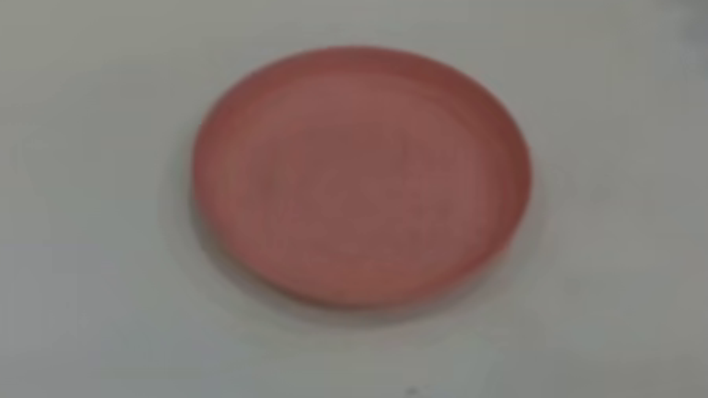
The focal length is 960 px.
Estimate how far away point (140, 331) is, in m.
0.52
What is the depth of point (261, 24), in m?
0.65
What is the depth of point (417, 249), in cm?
54.7
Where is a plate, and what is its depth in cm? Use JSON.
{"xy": [361, 175], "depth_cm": 57.5}
